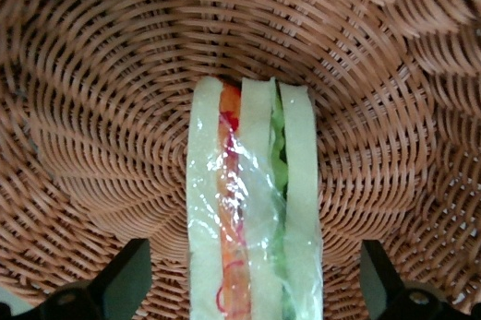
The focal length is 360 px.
Q: For the longest reach from an image edge to the basket at pixel 430,88, should the arm enter from the left or right edge?
(a) left
(b) right
A: a
Q: If the robot was trying to centre the basket at pixel 430,88, did its aim overshoot to the left?
(a) no
(b) yes
A: b
